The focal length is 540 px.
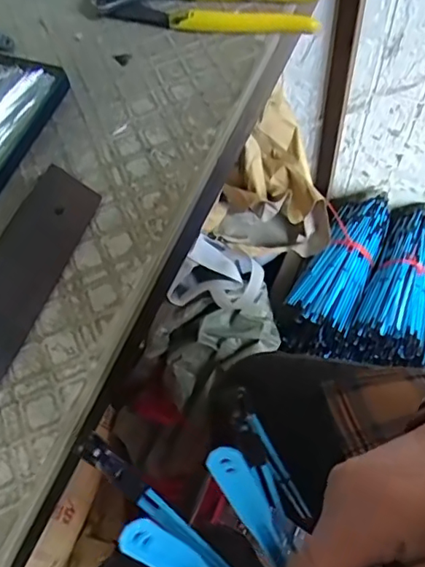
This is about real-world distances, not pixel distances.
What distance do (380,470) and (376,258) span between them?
2.668 feet

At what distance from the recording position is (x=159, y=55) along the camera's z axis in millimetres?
404

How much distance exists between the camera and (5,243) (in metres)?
0.312

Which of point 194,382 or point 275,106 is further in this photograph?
point 194,382

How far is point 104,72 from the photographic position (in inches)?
15.71

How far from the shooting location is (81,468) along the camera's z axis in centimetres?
89.9

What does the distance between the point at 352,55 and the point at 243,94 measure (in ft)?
1.691

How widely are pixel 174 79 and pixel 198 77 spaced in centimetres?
1.7

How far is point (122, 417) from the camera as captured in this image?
3.120 feet

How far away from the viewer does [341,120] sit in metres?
0.944

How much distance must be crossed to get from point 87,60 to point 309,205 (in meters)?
0.534

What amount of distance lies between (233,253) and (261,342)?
16.0 cm

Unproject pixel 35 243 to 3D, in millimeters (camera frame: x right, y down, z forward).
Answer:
(-102, -23, 319)

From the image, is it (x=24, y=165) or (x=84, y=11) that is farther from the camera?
(x=84, y=11)

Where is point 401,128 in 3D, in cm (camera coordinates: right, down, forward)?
(31.3, -25.6, 90.6)

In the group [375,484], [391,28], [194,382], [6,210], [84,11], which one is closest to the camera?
[375,484]

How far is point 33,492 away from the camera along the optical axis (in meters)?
0.266

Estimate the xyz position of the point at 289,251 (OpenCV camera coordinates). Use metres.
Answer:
(0.132, -0.054, 0.934)

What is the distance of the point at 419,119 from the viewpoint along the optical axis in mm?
877

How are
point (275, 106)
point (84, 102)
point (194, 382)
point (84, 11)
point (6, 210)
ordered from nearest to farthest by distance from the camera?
1. point (6, 210)
2. point (84, 102)
3. point (84, 11)
4. point (275, 106)
5. point (194, 382)

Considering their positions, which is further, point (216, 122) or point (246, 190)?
point (246, 190)

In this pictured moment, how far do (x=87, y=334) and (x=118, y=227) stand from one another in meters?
0.071

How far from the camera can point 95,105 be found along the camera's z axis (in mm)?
385
